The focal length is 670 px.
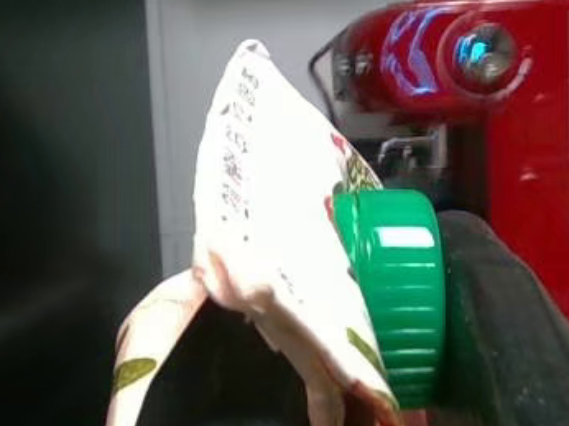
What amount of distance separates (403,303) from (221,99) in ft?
0.105

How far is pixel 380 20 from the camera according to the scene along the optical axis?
50.3 cm

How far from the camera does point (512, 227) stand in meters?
0.521

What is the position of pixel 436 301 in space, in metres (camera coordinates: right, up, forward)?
(0.017, -0.010, 0.073)

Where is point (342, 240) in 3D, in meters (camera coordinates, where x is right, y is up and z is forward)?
(0.007, -0.003, 0.077)

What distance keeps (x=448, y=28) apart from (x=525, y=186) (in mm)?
138

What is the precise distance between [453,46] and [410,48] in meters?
0.032

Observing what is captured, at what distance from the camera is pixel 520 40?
0.487 meters

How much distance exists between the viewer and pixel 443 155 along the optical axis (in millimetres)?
558

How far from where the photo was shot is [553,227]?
1.705 ft

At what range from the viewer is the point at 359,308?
7.0 centimetres

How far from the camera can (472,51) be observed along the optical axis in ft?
1.598

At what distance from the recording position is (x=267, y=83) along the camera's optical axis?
9.1 cm

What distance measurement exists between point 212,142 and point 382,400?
0.032m

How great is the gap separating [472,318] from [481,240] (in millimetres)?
14

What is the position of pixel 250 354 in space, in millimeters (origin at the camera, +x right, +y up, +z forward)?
(-3, -13, 63)

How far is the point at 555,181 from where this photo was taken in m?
0.512

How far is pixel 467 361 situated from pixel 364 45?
0.474 meters
